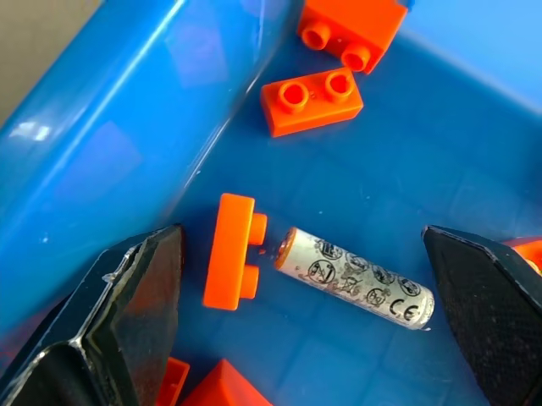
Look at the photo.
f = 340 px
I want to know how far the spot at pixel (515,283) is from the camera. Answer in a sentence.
Relative to the camera, the spot at pixel (515,283) sits at a depth of 2.5 in.
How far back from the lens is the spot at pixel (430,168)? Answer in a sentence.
The estimated depth of the spot at pixel (430,168) from the camera is 4.5 in.
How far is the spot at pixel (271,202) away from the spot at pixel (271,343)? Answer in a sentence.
Taking depth into account, the spot at pixel (271,202) and the spot at pixel (271,343) are 1.7 in apart.
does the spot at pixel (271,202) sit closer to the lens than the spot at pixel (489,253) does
No.
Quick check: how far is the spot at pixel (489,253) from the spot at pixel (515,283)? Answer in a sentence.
The actual distance between the spot at pixel (489,253) and the spot at pixel (515,283) is close to 0.4 in.
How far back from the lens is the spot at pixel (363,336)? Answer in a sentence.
The depth at the spot at pixel (363,336) is 4.1 in.
